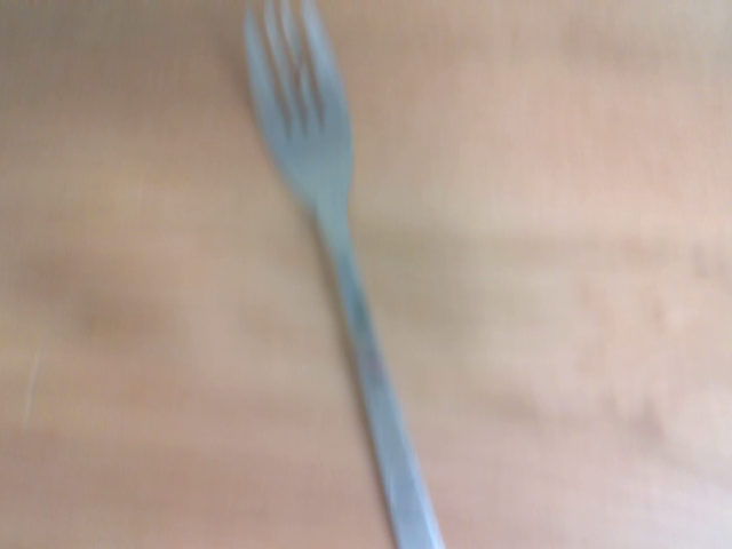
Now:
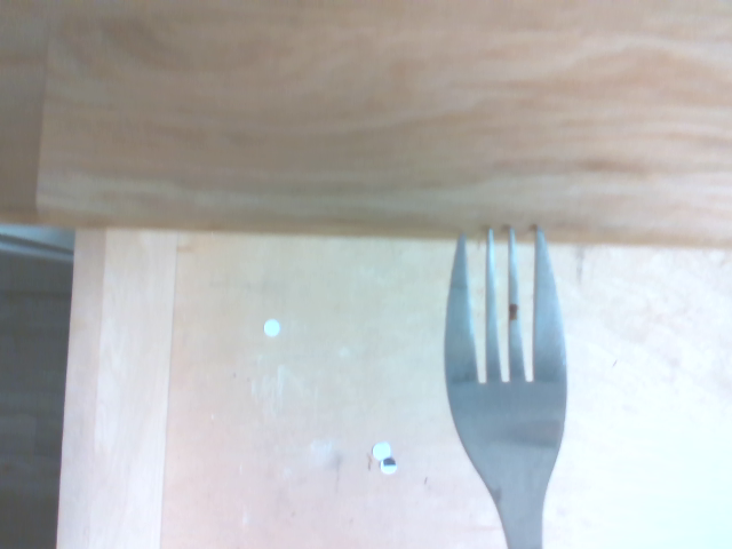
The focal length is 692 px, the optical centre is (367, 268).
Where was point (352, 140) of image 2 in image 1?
out of view
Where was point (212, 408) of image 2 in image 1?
out of view
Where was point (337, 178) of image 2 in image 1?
out of view
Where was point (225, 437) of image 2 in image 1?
out of view
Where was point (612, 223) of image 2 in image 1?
out of view
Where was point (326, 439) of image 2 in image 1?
out of view
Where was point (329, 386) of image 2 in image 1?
out of view
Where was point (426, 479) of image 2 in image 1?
out of view
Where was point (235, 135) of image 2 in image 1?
out of view
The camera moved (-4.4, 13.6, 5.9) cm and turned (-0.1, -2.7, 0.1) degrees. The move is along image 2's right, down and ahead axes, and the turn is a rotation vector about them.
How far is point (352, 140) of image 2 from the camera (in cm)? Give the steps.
Match in image 1: out of view, so can't triangulate
Estimated depth ≈ 16.2 cm
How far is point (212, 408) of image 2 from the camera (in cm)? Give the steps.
Match in image 1: out of view, so can't triangulate
Estimated depth ≈ 34.7 cm
